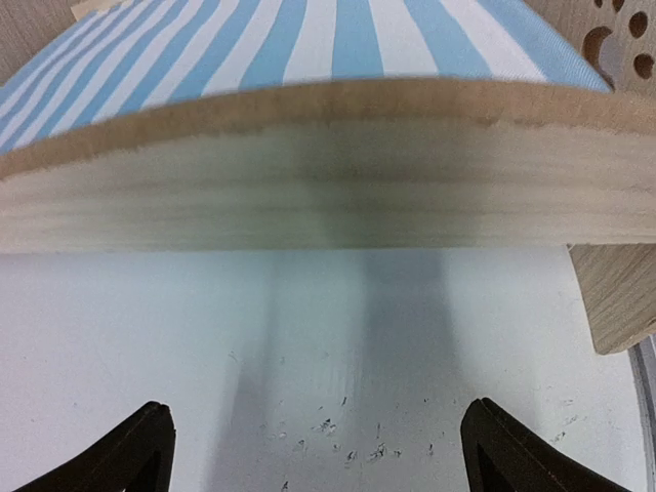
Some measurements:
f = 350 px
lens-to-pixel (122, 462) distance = 0.07 m.
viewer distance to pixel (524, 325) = 0.15 m.
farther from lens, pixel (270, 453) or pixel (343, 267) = Pixel (343, 267).
